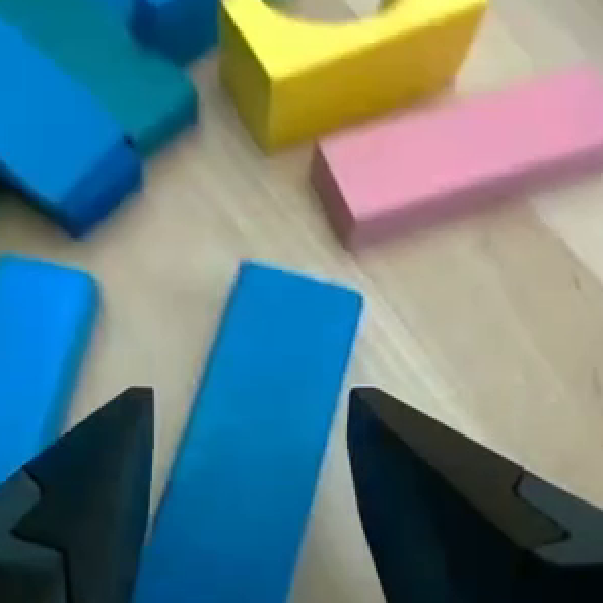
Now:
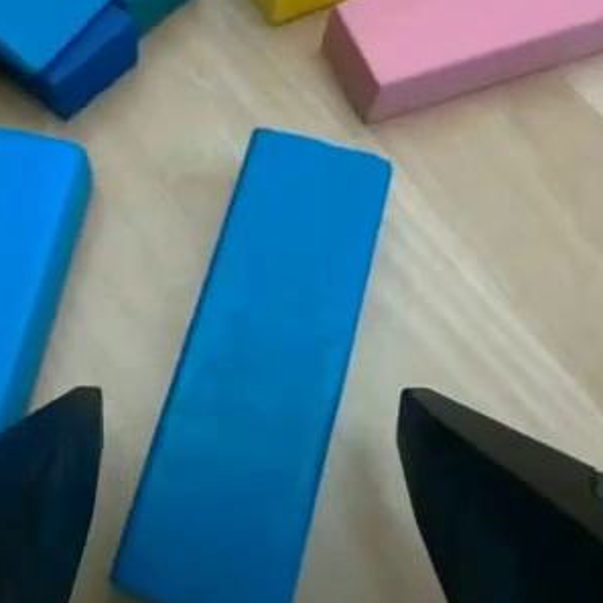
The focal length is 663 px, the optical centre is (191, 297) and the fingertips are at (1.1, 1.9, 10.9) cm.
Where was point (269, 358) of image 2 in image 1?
[248, 470]
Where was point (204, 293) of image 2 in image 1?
[195, 405]
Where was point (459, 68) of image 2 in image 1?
[429, 203]
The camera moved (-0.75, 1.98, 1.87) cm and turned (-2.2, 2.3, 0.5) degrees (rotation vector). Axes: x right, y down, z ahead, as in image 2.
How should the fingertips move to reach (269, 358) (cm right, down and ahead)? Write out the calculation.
Same point in image 1: (248, 470)
Lens distortion: small
Without the rotation = (248, 470) rotated by (2.2, -2.3, -0.5) degrees = (222, 442)
Shift in y = 442 - 358 = 84 px
Pixels from centre = 442 - 297 = 145 px
Depth = (focal length * move down - pixels from centre * move ahead) / shift = (663 * 1.98 - 145 * 1.87) / 84 = (1312.74 - 271.15) / 84 = 1041.59 / 84 = 12.4 cm
Right of the camera = (x - centre x) * depth / focal length = (269 - 191) * 12.4 / 663 = 1.5 cm
Down from the camera = (y - centre y) * depth / focal length = (358 - 297) * 12.4 / 663 = 1.1 cm
Offset = (right, down, depth) - fingertips = (1.5, 1.1, 12.4) - (1.1, 1.9, 10.9) = (0.4, -0.8, 1.5) cm
Between the fingers? no
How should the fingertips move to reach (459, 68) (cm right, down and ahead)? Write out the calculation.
Same point in image 1: (429, 203)
Lens distortion: small
Without the rotation = (429, 203) rotated by (2.2, -2.3, -0.5) degrees = (400, 176)
Shift in y = 176 - 68 = 108 px
Pixels from centre = 176 - 297 = -121 px
Depth = (focal length * move down - pixels from centre * move ahead) / shift = (663 * 1.98 - (-121) * 1.87) / 108 = (1312.74 - (-226.27)) / 108 = 1539.01 / 108 = 14.3 cm
Right of the camera = (x - centre x) * depth / focal length = (459 - 191) * 14.3 / 663 = 5.8 cm
Down from the camera = (y - centre y) * depth / focal length = (68 - 297) * 14.3 / 663 = -4.9 cm
Offset = (right, down, depth) - fingertips = (5.8, -4.9, 14.3) - (1.1, 1.9, 10.9) = (4.7, -6.8, 3.4) cm
Between the fingers? no
